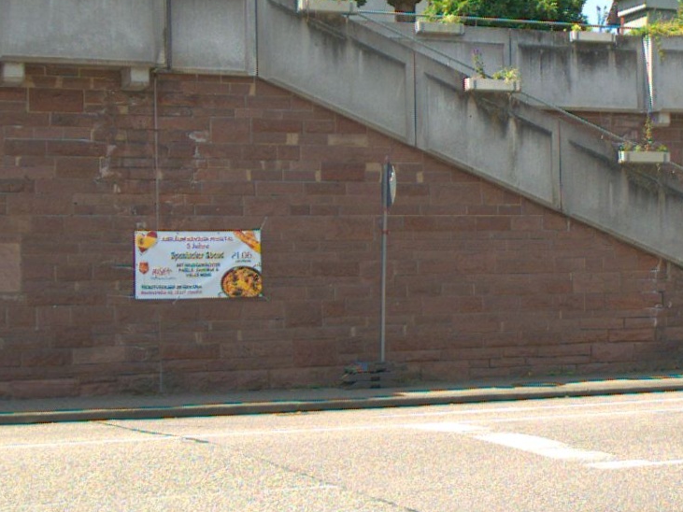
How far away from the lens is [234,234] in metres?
20.5

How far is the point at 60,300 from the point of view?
1965 cm

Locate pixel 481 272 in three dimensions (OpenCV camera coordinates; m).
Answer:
(2.02, 0.23, 21.68)

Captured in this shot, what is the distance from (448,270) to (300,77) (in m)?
3.37

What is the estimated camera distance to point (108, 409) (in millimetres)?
17890

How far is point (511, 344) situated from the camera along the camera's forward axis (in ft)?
71.4

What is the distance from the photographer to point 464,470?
1084 cm

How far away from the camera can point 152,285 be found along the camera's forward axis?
65.9 ft

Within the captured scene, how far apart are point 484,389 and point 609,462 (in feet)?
28.9

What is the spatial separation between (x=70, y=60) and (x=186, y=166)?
6.87 ft

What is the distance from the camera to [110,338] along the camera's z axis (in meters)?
19.9

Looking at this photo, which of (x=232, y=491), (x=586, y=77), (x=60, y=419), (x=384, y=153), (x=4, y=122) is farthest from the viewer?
(x=586, y=77)

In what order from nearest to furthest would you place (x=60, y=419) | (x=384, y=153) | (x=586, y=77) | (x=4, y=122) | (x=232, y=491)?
(x=232, y=491)
(x=60, y=419)
(x=4, y=122)
(x=384, y=153)
(x=586, y=77)

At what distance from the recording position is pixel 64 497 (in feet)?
33.2

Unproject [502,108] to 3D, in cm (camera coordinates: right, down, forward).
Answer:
(231, -203, 2168)

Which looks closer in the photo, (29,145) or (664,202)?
(29,145)

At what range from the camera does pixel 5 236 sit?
64.0ft

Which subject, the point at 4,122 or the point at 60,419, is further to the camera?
the point at 4,122

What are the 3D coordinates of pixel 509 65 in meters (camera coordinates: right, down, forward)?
(2.77, -2.99, 24.75)

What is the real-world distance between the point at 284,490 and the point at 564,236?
12600 mm

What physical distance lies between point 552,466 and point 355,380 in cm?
956

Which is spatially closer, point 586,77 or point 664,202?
point 664,202

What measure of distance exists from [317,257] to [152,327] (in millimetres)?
2434
